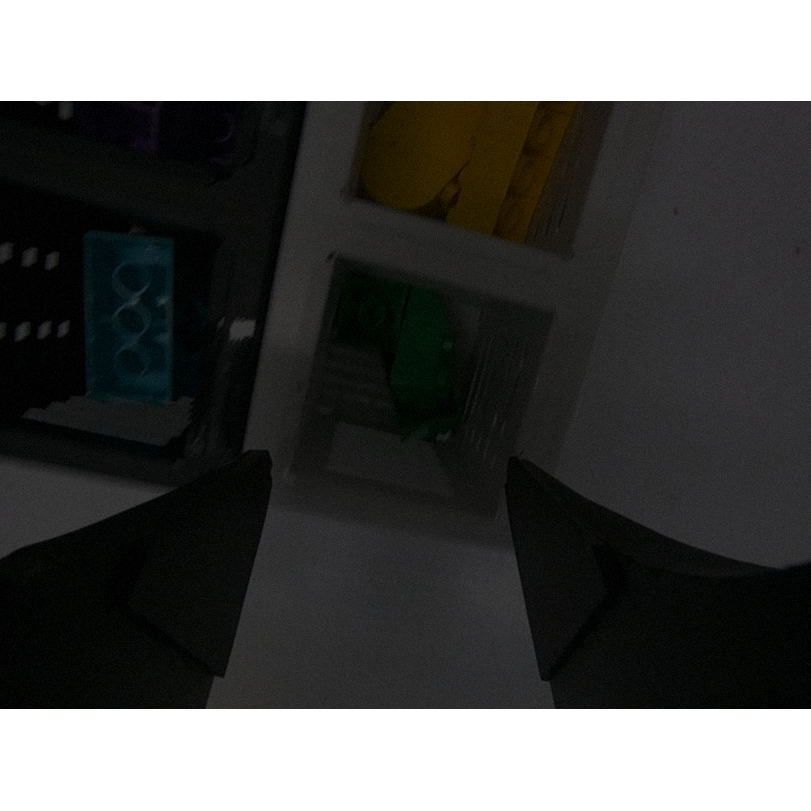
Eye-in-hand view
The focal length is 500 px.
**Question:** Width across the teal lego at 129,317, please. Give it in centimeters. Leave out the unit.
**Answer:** 3.2

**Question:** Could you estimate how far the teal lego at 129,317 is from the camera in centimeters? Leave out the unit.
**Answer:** 19.2

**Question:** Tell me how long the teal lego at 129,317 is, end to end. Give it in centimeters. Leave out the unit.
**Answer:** 6.4

